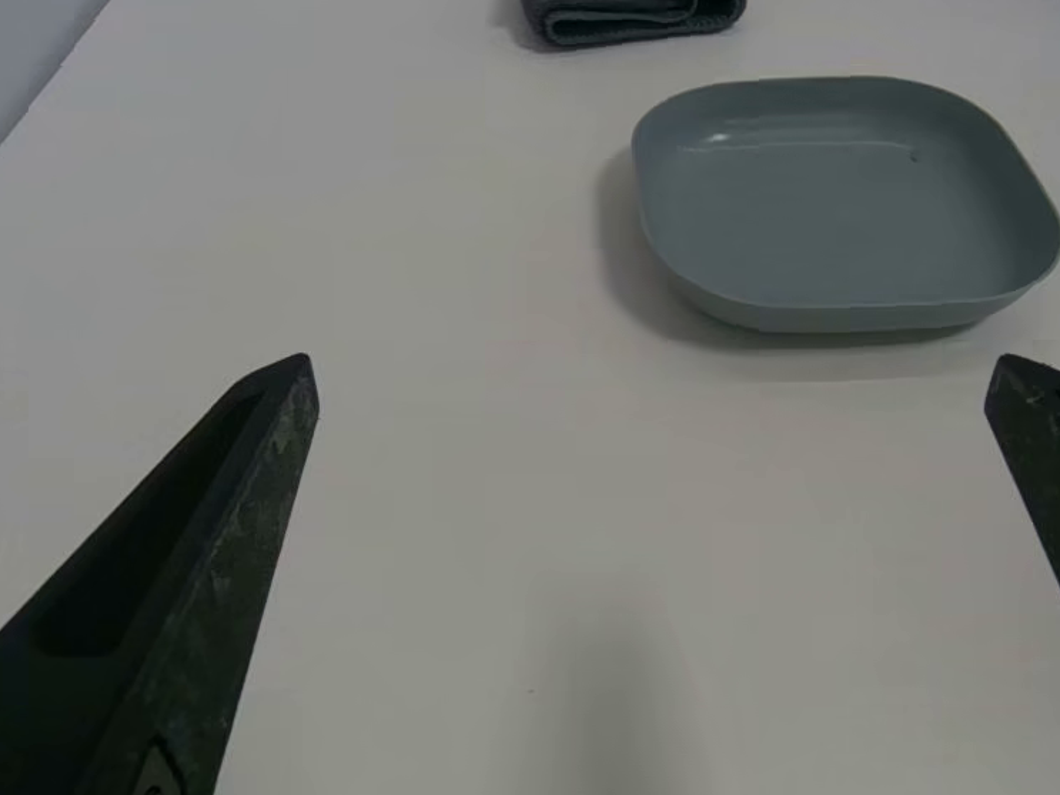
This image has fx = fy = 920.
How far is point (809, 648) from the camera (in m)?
0.217
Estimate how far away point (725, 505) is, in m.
0.246
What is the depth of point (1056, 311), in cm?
29.3
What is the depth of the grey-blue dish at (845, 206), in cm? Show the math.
True size ≈ 13.3 cm
Opposite edges: (641, 210), (1049, 200)
Size in the image = sqrt((1049 - 641)^2 + (210 - 200)^2) = 408 px
Distance = focal length * true size / size in the image = 920 * 13.3 / 408 = 30.0 cm
